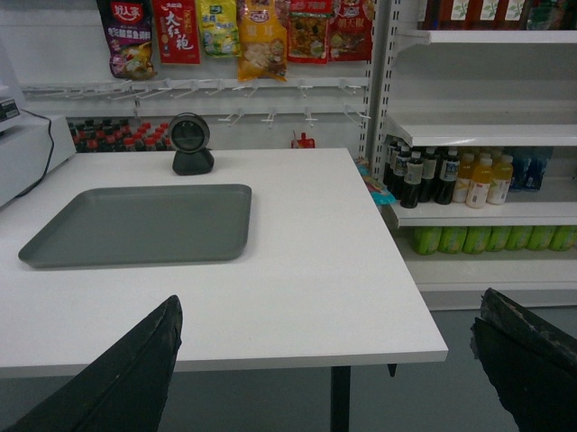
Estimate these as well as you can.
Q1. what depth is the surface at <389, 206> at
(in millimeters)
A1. 1378 mm

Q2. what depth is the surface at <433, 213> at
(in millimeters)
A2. 1312 mm

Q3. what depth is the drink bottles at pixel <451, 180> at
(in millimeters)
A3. 1329 mm

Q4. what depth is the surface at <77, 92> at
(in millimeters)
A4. 1335 mm

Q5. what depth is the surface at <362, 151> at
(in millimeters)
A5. 1523 mm

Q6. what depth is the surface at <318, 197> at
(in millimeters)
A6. 742 mm

